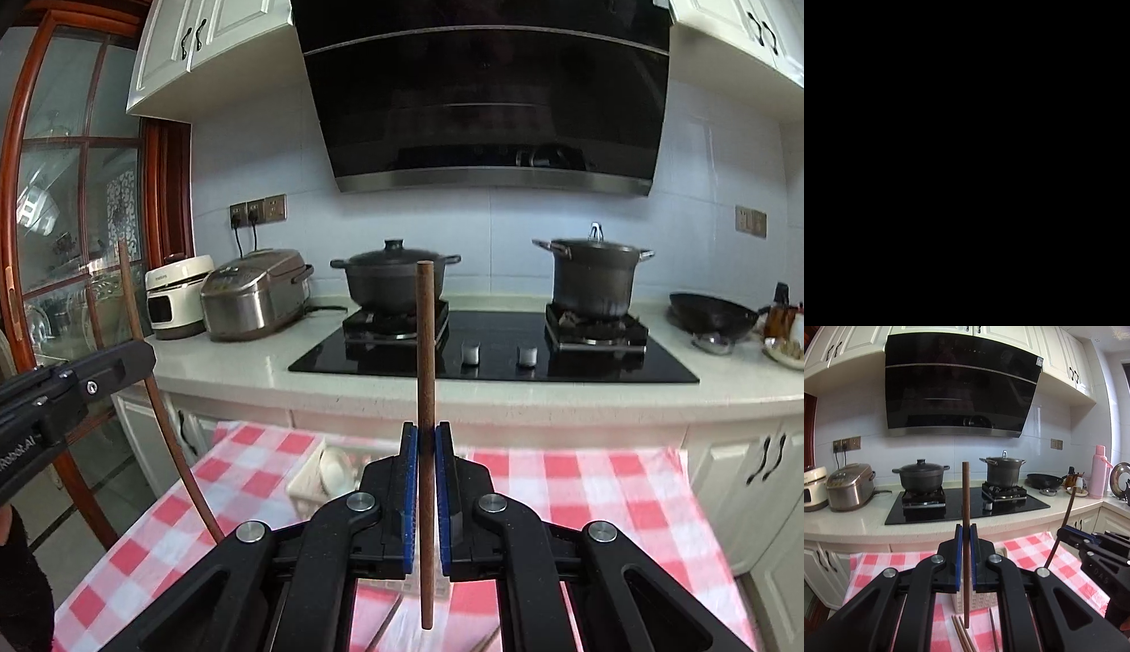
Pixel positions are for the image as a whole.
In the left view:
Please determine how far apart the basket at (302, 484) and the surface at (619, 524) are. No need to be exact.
39 cm
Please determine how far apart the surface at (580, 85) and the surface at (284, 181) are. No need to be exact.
97 cm
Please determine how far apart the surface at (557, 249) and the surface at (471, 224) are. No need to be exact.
39 cm
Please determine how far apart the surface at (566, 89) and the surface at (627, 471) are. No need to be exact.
83 cm
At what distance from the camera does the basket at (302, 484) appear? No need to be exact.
29 cm
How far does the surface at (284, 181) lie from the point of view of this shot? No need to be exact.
111 cm
